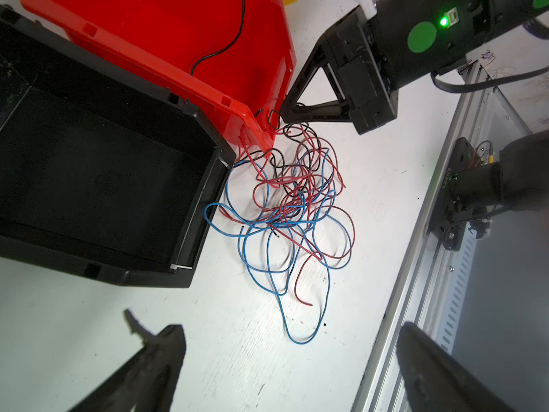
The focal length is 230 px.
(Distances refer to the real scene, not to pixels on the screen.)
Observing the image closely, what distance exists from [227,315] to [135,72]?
20.7 centimetres

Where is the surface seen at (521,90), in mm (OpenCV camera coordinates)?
(568, -249, 484)

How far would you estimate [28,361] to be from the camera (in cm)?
18.2

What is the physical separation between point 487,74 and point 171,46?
2.190 ft

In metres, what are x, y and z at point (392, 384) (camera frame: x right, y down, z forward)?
(0.153, 0.214, 0.288)

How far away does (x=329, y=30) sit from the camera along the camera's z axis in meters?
0.160

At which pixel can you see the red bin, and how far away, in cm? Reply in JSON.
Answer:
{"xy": [180, 53], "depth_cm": 24.9}

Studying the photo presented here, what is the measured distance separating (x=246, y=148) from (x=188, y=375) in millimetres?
212

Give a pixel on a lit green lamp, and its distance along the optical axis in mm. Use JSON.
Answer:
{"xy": [443, 22], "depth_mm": 133}

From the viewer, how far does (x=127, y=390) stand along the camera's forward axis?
6.9 cm

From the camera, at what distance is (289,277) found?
10.02 inches

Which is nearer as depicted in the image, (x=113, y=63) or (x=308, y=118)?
(x=113, y=63)

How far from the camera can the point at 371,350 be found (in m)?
0.288

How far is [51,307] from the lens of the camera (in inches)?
7.49

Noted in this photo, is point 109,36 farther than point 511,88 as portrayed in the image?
No

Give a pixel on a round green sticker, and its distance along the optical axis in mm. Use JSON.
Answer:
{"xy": [422, 32], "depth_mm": 140}

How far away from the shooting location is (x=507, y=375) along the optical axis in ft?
1.232

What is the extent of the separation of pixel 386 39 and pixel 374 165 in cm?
19.8

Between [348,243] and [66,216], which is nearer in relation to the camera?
[66,216]

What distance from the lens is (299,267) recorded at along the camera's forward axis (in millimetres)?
266
